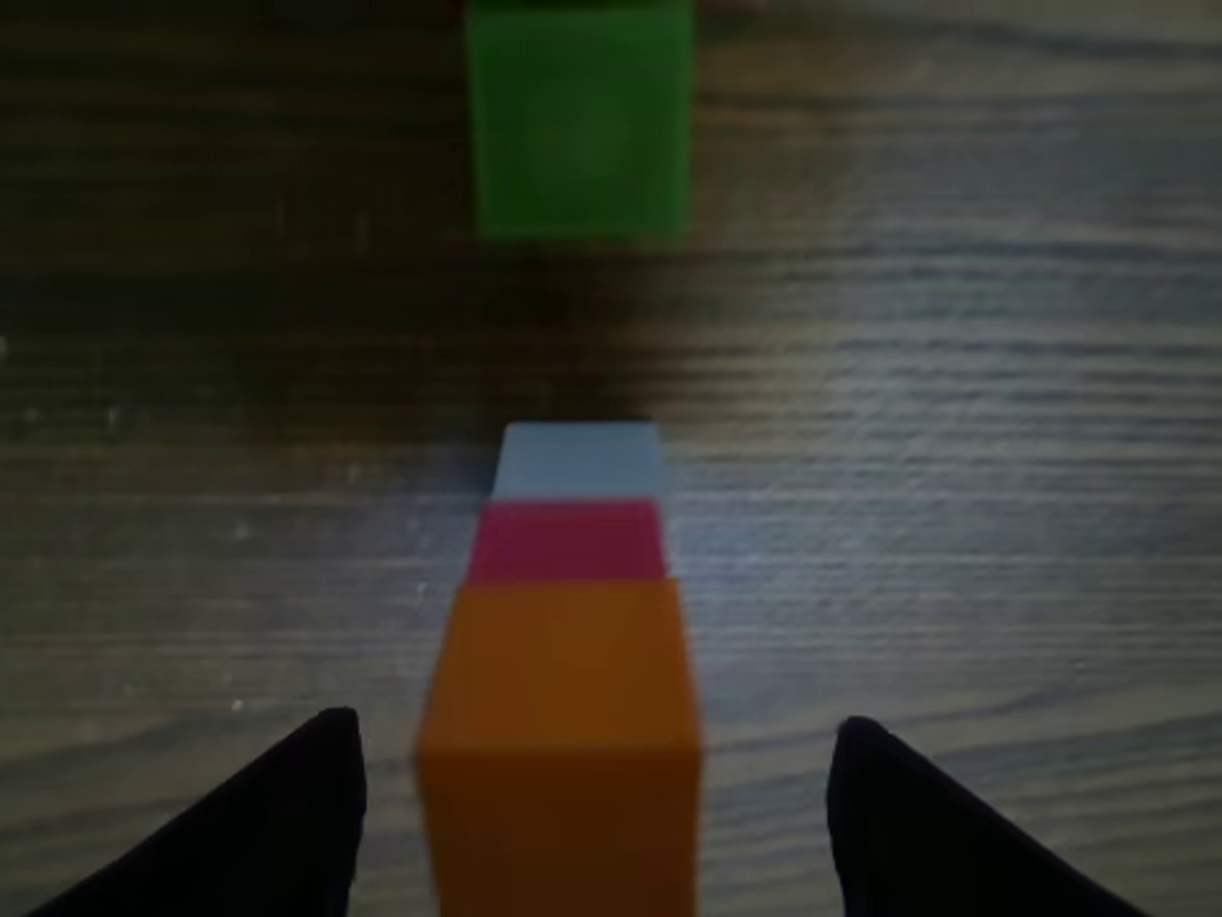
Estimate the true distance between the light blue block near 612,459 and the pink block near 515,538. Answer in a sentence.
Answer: A straight line from the light blue block near 612,459 to the pink block near 515,538 would be 2.7 cm long.
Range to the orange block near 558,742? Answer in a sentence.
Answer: Measured from the camera, the orange block near 558,742 is 7.4 cm away.
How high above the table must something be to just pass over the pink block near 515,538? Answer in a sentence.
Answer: Measured up from the table, the highest point of the pink block near 515,538 is at 4.5 cm.
